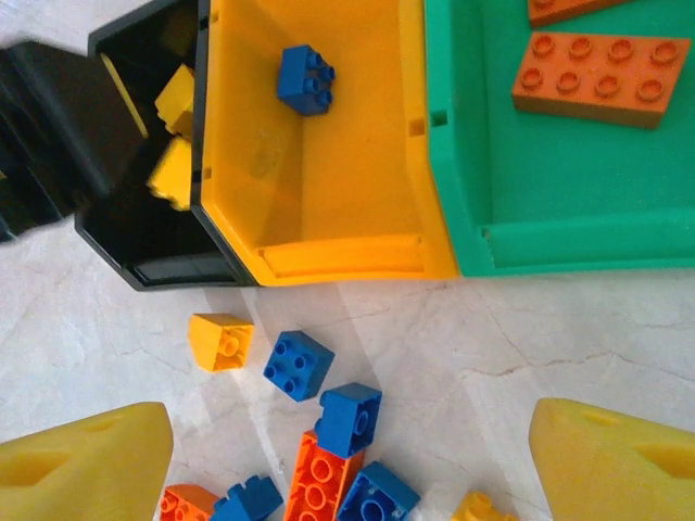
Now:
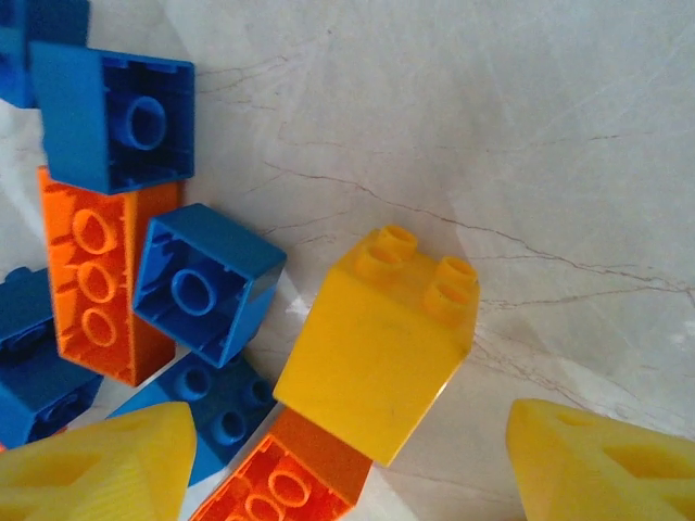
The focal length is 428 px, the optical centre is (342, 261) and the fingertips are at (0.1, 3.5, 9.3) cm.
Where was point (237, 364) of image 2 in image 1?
out of view
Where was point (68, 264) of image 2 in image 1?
[298, 482]
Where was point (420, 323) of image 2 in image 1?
out of view
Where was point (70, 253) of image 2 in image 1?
[301, 477]
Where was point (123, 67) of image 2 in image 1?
[362, 404]
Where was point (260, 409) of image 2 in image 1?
out of view
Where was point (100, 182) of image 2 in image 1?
[344, 453]
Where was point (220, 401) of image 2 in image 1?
out of view
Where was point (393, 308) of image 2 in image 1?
out of view
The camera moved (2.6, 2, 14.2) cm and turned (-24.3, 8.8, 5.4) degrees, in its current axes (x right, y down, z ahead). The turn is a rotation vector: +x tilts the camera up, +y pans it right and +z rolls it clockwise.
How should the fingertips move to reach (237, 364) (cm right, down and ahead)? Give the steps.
In image 1: out of view, so can't triangulate
Estimated depth ≈ 13.7 cm
Right of the camera = (x − centre x) × depth / focal length = (237 − 342) × 13.7 / 428 = -3.4 cm
Down from the camera = (y − centre y) × depth / focal length = (364 − 261) × 13.7 / 428 = 3.3 cm
From the fingertips = (right, down, depth) − fingertips = (-3.4, 3.3, 13.7) − (0.1, 3.5, 9.3) = (-3.5, -0.2, 4.4) cm
Between the fingers? no
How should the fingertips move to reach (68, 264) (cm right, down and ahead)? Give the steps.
In image 1: (298, 482)
Lens distortion: small
With the camera's turn undone = (298, 482) rotated by (24.3, -8.8, -5.4) degrees = (249, 292)
Disparity in x = 249 − 68 = 181 px
Pixels from centre = 249 − 342 = -93 px
Depth = (focal length × move right − pixels from centre × move ahead) / disparity = (428 × 2.6 − (-93) × 14.2) / 181 = (1112.8 − (-1320.6)) / 181 = 2433.4 / 181 = 13.4 cm
Right of the camera = (x − centre x) × depth / focal length = (68 − 342) × 13.4 / 428 = -8.6 cm
Down from the camera = (y − centre y) × depth / focal length = (264 − 261) × 13.4 / 428 = 0.1 cm
From the fingertips = (right, down, depth) − fingertips = (-8.6, 0.1, 13.4) − (0.1, 3.5, 9.3) = (-8.7, -3.4, 4.1) cm
Between the fingers? no
